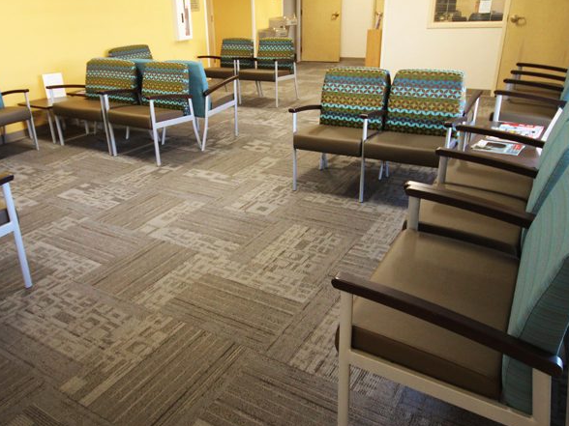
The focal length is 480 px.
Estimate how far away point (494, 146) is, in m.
2.871
